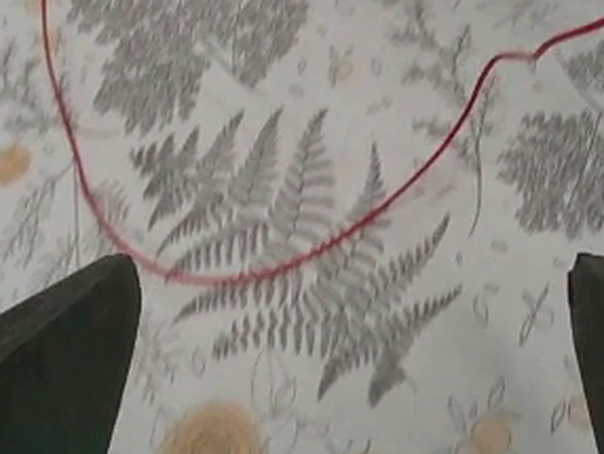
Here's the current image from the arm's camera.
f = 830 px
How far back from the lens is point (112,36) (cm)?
roughly 40 cm
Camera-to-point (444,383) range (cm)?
roughly 28 cm
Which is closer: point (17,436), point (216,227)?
point (17,436)
